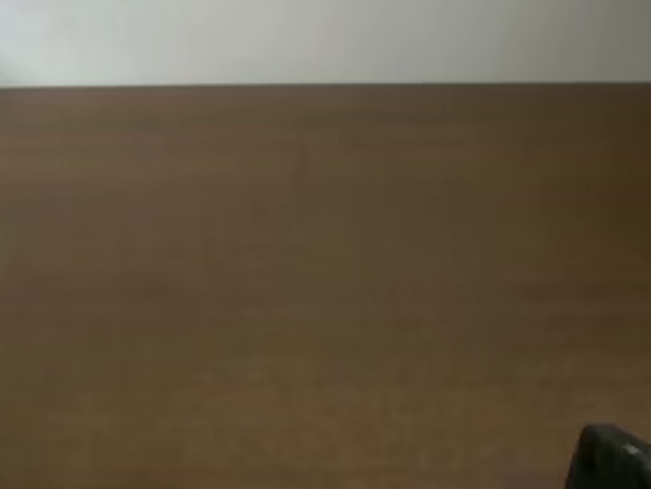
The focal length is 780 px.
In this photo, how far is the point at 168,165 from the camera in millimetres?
500

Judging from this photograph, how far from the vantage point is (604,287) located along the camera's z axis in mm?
431

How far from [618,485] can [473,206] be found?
0.400 meters

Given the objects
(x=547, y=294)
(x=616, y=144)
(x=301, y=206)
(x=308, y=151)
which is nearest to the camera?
(x=547, y=294)

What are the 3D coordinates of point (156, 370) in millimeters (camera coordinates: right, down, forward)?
(-76, 57, 345)

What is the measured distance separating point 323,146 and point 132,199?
0.144m

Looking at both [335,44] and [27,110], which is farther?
[335,44]

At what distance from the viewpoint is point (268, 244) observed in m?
0.436

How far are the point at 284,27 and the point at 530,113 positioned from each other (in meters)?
0.196

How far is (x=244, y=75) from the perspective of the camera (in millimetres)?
620

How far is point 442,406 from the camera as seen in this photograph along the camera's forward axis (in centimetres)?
34.8

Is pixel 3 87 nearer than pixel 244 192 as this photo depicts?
No

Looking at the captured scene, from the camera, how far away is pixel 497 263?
1.446ft

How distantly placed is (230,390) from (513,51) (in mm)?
422

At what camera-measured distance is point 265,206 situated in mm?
470

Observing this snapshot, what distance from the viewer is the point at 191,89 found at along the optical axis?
0.607 meters

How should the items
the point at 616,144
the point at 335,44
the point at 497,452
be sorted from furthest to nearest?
the point at 335,44 > the point at 616,144 > the point at 497,452

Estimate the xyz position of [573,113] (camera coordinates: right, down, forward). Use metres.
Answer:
(0.182, -0.100, 0.612)

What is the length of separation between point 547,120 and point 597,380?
0.278 metres

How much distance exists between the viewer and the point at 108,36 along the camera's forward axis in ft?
1.912

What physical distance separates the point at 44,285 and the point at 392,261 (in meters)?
0.186

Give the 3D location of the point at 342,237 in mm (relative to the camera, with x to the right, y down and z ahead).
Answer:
(8, -5, 447)

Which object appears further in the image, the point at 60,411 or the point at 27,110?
the point at 27,110
